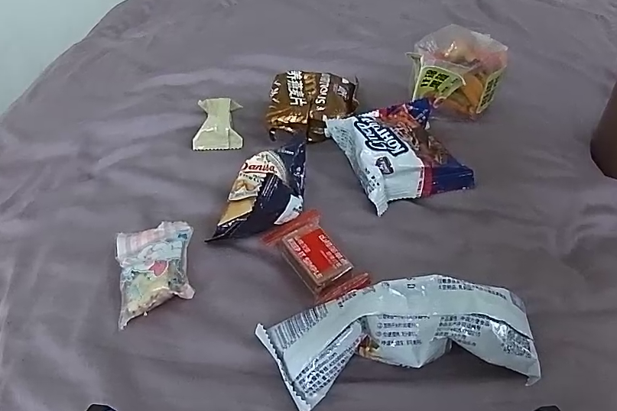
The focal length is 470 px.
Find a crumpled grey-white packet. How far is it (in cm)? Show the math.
Location: (401, 332)
Endpoints: (274, 360), (528, 321)
Size in pixels = sqrt((528 - 274)**2 + (360 - 321)**2) = 257 px
Physical size ~ 10.1 cm
Distance = focal length * physical size / size in pixels = 470 * 10.1 / 257 = 18.5 cm
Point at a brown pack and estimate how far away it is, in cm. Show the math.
Location: (311, 101)
Endpoints: (268, 101), (355, 111)
Size in pixels = sqrt((355 - 268)**2 + (111 - 101)**2) = 88 px
Physical size ~ 6.0 cm
Distance = focal length * physical size / size in pixels = 470 * 6.0 / 88 = 32.0 cm
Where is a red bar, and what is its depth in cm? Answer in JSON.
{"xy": [318, 257], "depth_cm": 21.5}
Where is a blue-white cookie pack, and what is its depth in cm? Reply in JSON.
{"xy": [394, 157], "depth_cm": 25.0}
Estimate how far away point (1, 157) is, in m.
0.326
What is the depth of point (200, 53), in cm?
42.2
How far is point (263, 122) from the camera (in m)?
0.312
